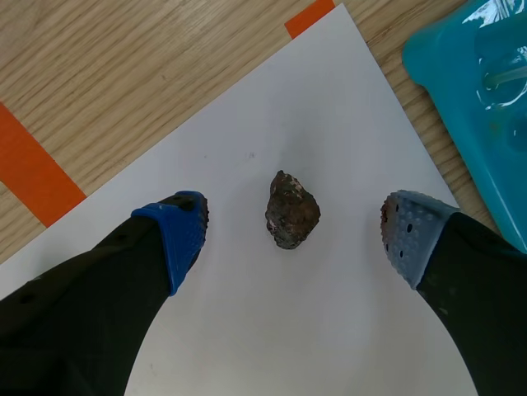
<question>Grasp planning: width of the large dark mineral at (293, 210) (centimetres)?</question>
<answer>1.9cm</answer>
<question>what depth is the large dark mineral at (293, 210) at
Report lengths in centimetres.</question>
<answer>11.1cm</answer>
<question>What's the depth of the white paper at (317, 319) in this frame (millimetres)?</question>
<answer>143mm</answer>
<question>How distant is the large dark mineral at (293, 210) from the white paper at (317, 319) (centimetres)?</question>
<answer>6.0cm</answer>
